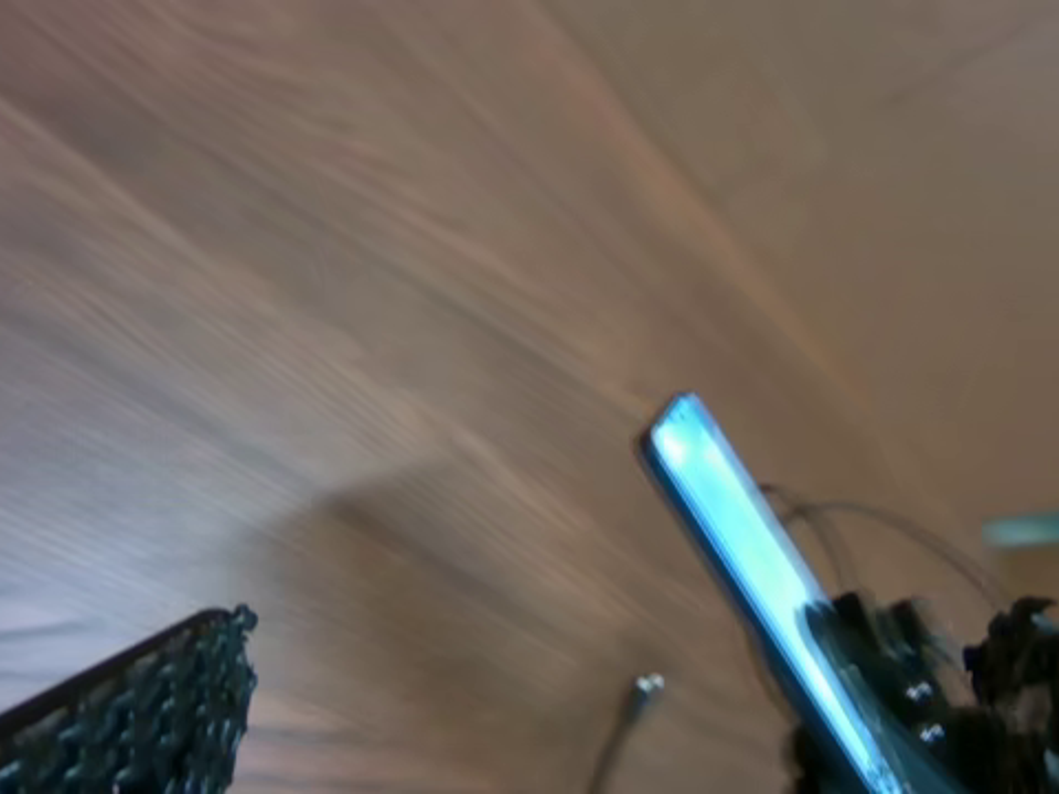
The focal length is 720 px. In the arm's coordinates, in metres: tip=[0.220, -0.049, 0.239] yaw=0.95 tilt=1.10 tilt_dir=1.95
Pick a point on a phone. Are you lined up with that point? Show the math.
Phone: at (704, 481)
Where the gripper would land if lowered vertically: (69, 669)
Offset right in the image ≈ 0.127 m
Offset up in the image ≈ 0.064 m
Image right, in the arm's axes = (cos(yaw), sin(yaw)) = (cos(0.95), sin(0.95)) = (0.582, 0.813)
Image up, in the arm's axes = (-sin(yaw), cos(yaw)) = (-0.813, 0.582)
Move = offset right × image right + offset up × image up = 0.127 × (0.582, 0.813) + 0.064 × (-0.813, 0.582) = (0.022, 0.140) m
Goal = tip + move = (0.220, -0.049) + (0.022, 0.140) = (0.242, 0.091) m
Distance to move = √(0.022² + 0.140²) = 0.142 m
Lined up (within 0.02 m)? 0.142 ≥ 0.02, so no
